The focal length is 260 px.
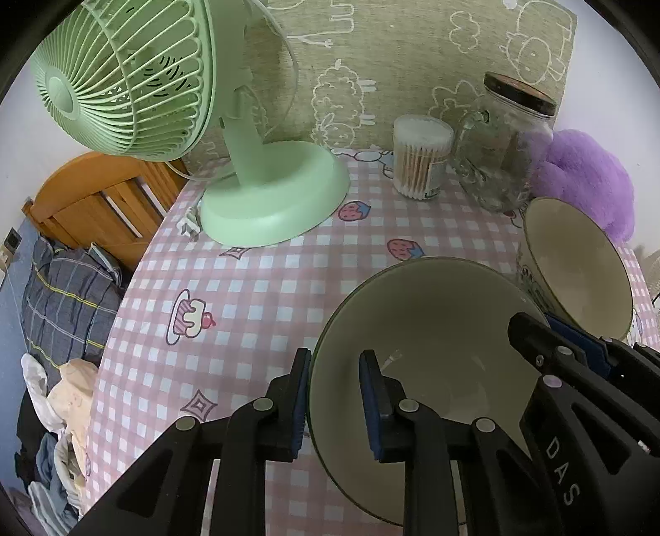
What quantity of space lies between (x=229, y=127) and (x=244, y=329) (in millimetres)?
176

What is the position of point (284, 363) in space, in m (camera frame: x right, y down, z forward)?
(-0.032, 0.066, 0.170)

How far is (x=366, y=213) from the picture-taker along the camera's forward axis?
24.2cm

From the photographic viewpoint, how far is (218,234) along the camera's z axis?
0.787 ft

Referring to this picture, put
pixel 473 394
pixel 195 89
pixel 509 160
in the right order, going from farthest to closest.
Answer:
pixel 509 160, pixel 473 394, pixel 195 89

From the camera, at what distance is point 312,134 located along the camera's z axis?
31.0cm

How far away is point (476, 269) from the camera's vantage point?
0.377ft

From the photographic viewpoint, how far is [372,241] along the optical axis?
222 millimetres

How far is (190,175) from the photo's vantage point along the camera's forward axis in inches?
15.03

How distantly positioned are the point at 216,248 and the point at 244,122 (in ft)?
0.411

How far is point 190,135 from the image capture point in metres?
0.126

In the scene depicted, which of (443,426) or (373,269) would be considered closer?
(443,426)

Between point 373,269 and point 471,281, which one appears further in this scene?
point 373,269

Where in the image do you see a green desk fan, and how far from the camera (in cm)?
(172,102), 9.2 cm

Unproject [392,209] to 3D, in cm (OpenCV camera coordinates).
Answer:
(6.0, -5.7, 24.2)

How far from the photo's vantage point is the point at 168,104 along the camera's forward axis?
0.299 feet

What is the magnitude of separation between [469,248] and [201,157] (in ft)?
1.296

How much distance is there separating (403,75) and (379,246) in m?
0.205
